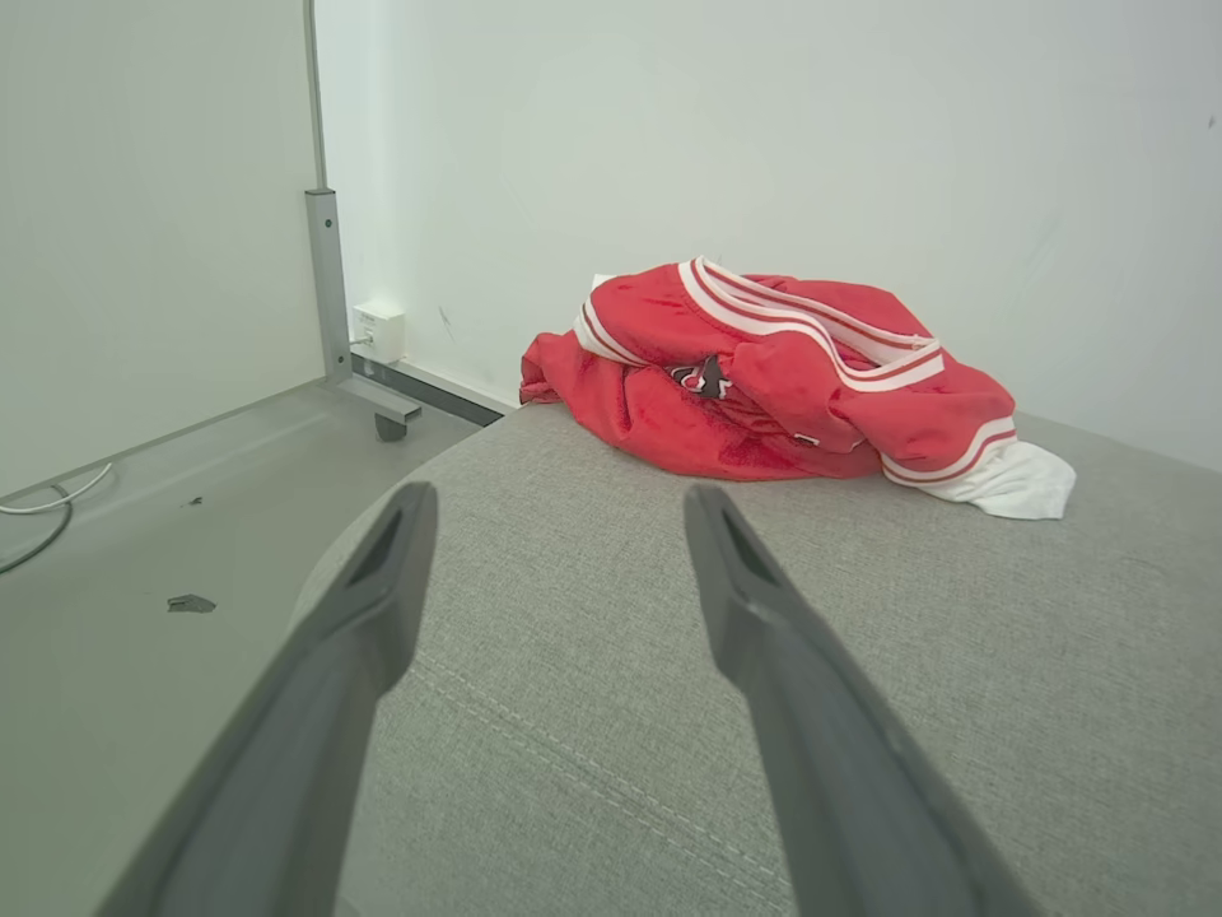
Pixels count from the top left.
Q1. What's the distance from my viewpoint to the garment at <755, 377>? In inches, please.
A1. 12.9 inches

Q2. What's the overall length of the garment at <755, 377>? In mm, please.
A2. 307 millimetres

